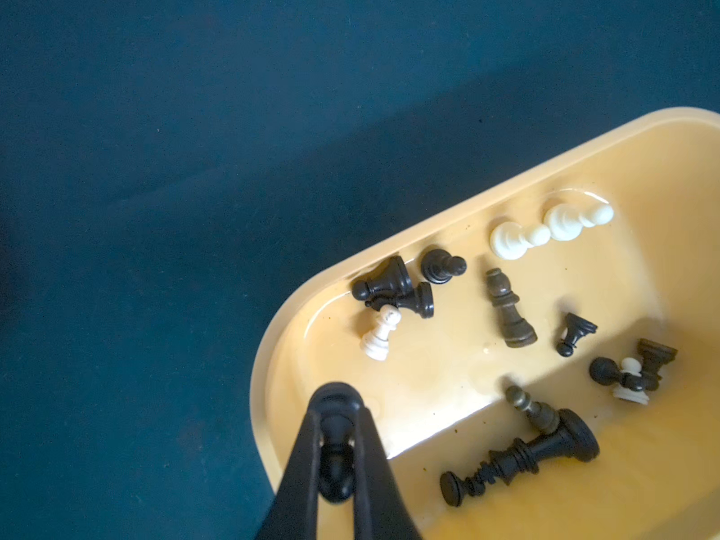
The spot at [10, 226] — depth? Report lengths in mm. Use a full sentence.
The distance between the lens and the spot at [10, 226] is 149 mm.

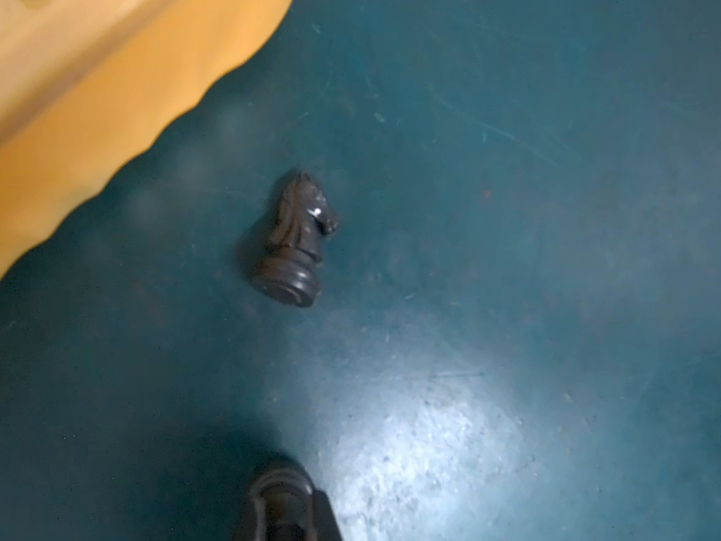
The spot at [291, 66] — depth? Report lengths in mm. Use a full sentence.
The distance between the lens and the spot at [291, 66] is 113 mm.

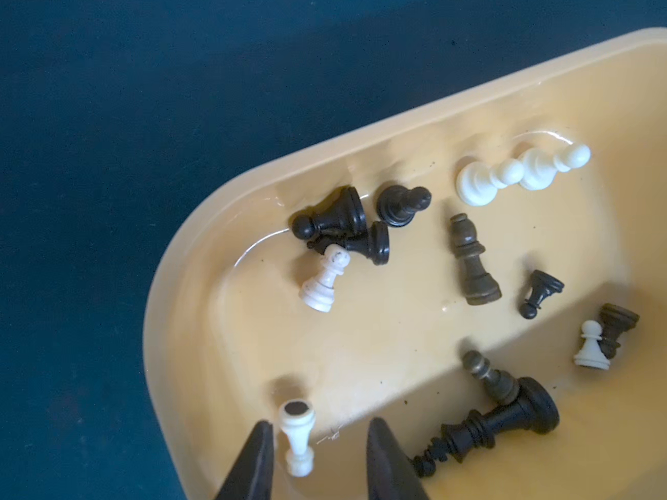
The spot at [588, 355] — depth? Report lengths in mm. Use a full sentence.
The distance between the lens and the spot at [588, 355] is 189 mm.

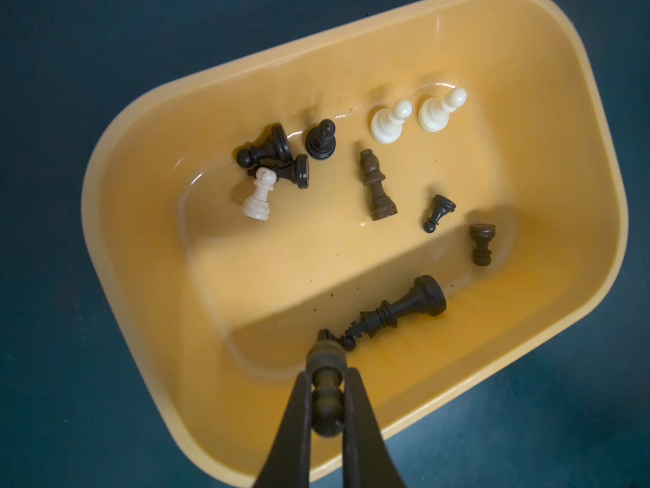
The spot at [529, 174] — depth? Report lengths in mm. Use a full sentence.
The distance between the lens and the spot at [529, 174] is 172 mm.

